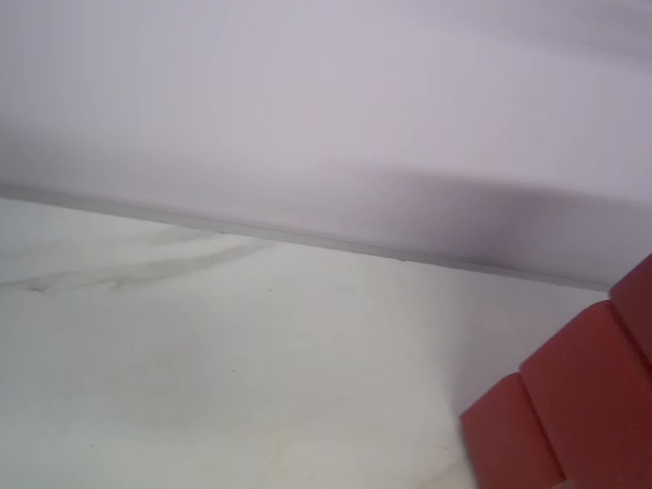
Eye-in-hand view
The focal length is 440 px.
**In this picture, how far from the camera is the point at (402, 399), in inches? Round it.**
That's 14 inches.

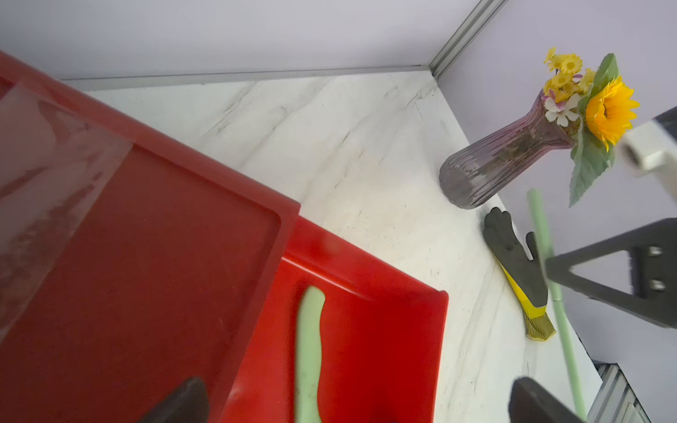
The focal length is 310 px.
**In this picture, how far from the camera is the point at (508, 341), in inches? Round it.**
That's 19 inches.

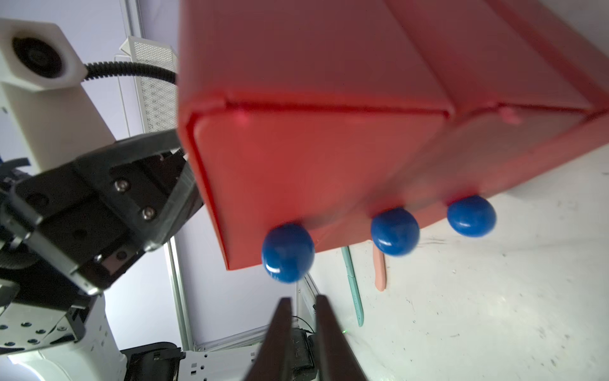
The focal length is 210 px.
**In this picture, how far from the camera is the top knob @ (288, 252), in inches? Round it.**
That's 4 inches.

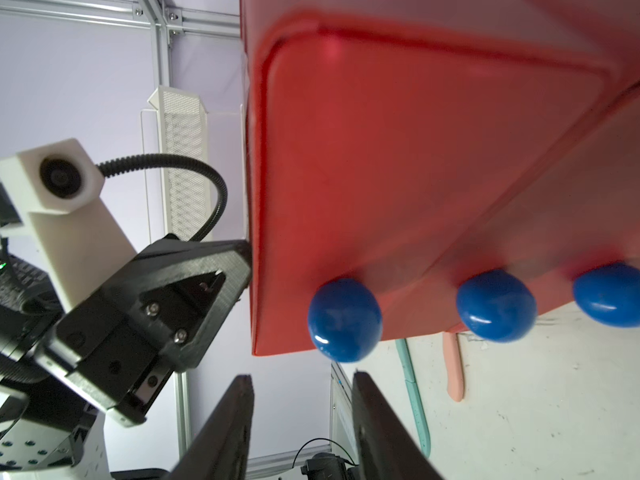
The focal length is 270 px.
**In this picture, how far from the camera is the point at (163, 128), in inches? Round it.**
That's 17 inches.

